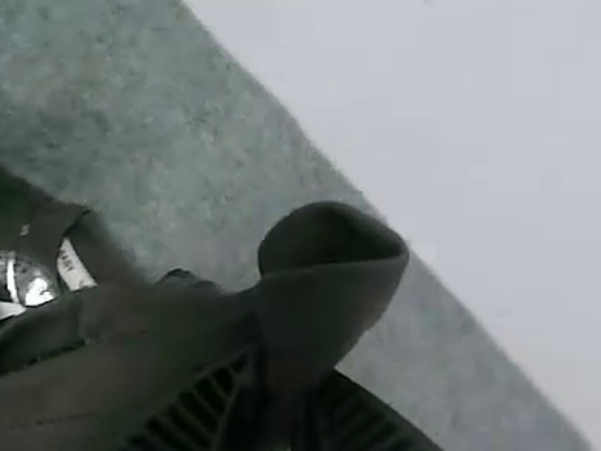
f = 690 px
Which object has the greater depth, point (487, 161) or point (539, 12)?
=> Measured from the camera, the farther of point (487, 161) and point (539, 12) is point (487, 161).
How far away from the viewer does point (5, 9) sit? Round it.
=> The camera depth at point (5, 9) is 13 in.
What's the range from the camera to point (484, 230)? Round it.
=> Point (484, 230) is at a depth of 17 in.
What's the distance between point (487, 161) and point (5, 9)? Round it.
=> The real-world distance between point (487, 161) and point (5, 9) is approximately 10 in.
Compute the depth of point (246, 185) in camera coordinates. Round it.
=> Along the camera's viewing axis, point (246, 185) is 16 in out.
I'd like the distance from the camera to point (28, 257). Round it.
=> Relative to the camera, point (28, 257) sits at a depth of 12 in.
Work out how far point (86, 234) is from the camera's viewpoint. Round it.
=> Relative to the camera, point (86, 234) sits at a depth of 13 in.
